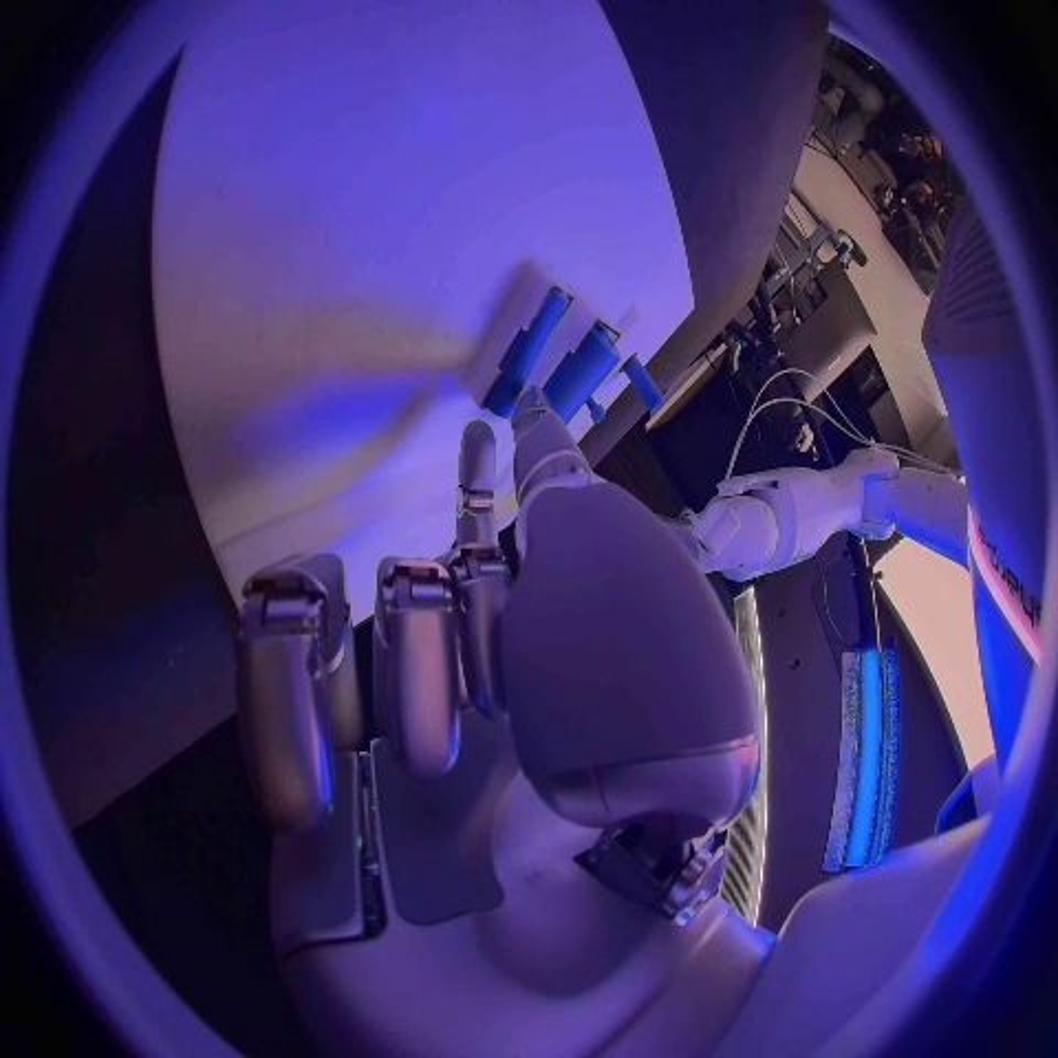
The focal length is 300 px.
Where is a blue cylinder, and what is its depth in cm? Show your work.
Location: (574, 380)
Edges: (567, 358), (599, 385)
Apparent size = √((599 - 567)² + (385 - 358)²) = 42 px
Physical size ≈ 1.9 cm
Distance = focal length × physical size / apparent size = 300 × 1.9 / 42 = 13.6 cm
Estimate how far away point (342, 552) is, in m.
0.155
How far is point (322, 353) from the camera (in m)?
0.067
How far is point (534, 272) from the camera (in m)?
0.096
